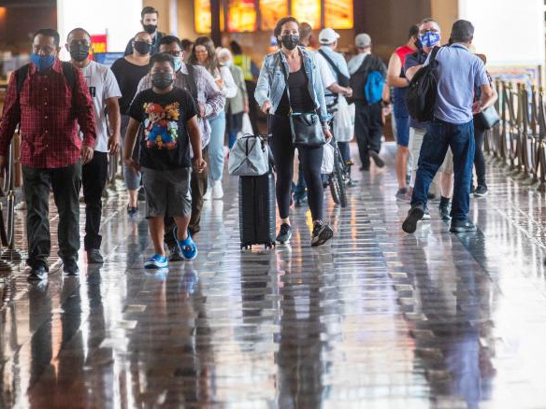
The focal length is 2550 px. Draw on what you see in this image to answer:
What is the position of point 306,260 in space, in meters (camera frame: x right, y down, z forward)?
(0.25, 0.42, 19.37)

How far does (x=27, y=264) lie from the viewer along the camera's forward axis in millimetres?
18809

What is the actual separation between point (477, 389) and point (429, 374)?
2.02ft

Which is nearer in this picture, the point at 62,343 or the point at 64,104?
the point at 62,343

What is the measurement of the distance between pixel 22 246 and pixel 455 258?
4.08 metres

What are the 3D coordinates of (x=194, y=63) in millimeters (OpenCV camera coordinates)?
(-725, -1316, 23685)

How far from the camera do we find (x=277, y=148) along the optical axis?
2035 centimetres

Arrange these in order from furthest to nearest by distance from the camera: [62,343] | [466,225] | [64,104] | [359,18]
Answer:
[359,18], [466,225], [64,104], [62,343]

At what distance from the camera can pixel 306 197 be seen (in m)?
27.1

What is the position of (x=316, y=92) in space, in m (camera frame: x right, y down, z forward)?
(0.34, -0.88, 20.17)

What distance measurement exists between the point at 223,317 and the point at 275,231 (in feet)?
18.6

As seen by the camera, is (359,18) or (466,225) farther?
(359,18)

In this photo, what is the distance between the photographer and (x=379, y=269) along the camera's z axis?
18.4 meters

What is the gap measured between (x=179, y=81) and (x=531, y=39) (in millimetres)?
21152

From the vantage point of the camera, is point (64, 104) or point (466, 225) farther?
point (466, 225)

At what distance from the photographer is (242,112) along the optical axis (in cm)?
3842

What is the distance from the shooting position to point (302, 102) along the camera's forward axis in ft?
66.0

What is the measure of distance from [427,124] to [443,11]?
24908mm

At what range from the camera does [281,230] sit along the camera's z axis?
21079 millimetres

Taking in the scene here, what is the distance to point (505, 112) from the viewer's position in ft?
113

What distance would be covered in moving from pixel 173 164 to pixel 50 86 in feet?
4.29

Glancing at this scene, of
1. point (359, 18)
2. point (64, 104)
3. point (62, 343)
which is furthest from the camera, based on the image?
point (359, 18)

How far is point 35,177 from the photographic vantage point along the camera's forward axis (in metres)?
17.7
